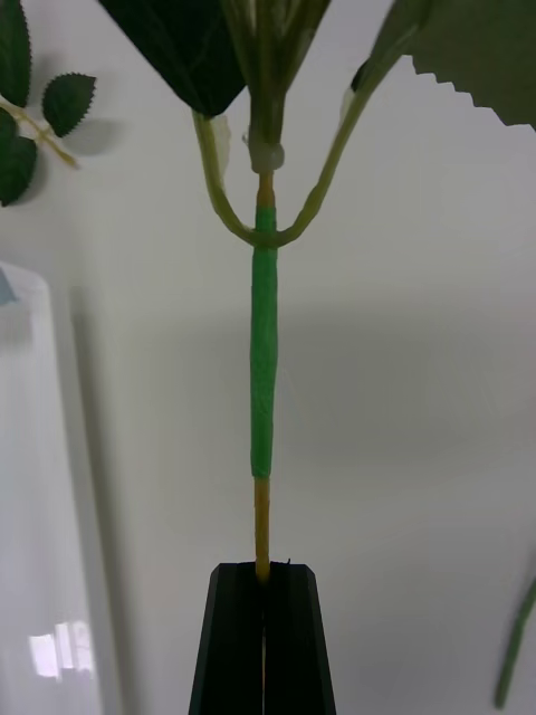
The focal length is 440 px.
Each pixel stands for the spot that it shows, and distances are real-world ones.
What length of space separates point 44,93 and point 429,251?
0.878ft

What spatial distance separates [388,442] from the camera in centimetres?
29.8

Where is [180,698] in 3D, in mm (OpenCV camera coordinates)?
(-56, 226, 287)

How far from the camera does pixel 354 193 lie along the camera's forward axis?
0.981 feet

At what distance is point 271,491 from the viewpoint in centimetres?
29.3

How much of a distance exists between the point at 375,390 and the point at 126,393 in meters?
0.166

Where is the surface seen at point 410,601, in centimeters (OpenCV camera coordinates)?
(9.9, 16.7, 29.7)

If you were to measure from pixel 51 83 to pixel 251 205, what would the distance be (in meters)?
0.140

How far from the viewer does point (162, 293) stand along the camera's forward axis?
0.290 m

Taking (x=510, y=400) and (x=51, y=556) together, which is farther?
(x=510, y=400)

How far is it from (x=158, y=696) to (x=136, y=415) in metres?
0.187

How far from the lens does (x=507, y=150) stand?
0.306m

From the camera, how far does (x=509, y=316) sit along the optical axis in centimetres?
30.5

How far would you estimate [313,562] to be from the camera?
293 mm

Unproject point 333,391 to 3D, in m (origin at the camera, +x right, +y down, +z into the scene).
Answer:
(0.046, 0.023, 0.296)

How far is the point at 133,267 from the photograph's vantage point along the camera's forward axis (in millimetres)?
289

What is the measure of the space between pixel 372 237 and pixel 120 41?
0.215 m

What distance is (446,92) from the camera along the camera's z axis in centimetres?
30.4

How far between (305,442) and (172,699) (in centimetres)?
19.1
